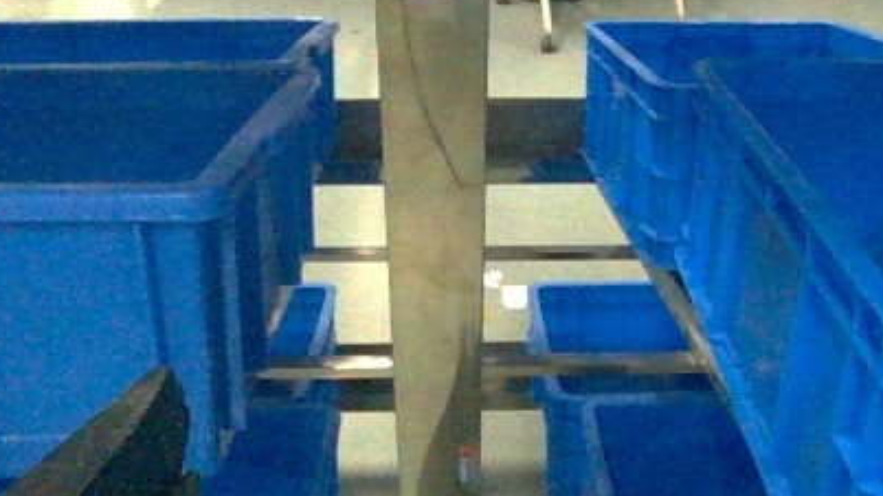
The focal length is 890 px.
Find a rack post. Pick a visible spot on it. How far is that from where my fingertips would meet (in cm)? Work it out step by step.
Where the fingertips would meet: at (562, 401), depth: about 10.0 cm
Rack post: at (431, 203), depth: about 32.9 cm
Forward = object depth - fingertip depth = 32.9 - 10.0 = 22.9 cm
Right of the fingertips: about -2.8 cm
Down from the fingertips: about -2.2 cm
Total distance = sqrt(forward^2 + right^2 + down^2) = sqrt(22.9^2 + (-2.8)^2 + (-2.2)^2) = 23.2 cm
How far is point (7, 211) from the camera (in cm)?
41.8
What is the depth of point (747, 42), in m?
1.122
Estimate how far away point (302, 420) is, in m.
0.982
